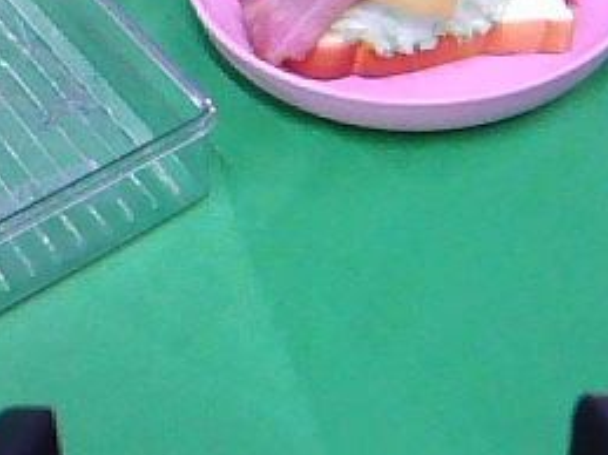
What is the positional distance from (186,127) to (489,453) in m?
0.160

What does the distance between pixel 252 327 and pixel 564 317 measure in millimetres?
116

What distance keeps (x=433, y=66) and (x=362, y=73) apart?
31mm

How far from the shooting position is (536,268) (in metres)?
0.444

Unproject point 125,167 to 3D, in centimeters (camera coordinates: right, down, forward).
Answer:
(-6.5, -2.2, 42.4)

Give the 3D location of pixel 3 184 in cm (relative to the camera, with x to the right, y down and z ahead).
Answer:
(-12.4, -1.8, 47.7)

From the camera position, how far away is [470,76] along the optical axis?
1.641 ft

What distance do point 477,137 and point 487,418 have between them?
132 mm

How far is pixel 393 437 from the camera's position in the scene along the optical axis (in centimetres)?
40.2

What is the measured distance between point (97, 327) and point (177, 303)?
31 millimetres

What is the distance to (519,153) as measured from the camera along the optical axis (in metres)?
0.481

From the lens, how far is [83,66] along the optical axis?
0.518 m

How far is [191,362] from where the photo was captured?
0.423 metres

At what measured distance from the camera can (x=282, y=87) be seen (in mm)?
480

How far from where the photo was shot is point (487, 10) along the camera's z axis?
19.61 inches

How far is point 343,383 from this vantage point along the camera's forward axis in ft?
1.365

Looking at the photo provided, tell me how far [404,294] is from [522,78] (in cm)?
12.0

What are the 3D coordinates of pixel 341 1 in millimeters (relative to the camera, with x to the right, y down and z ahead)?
(16, -98, 497)
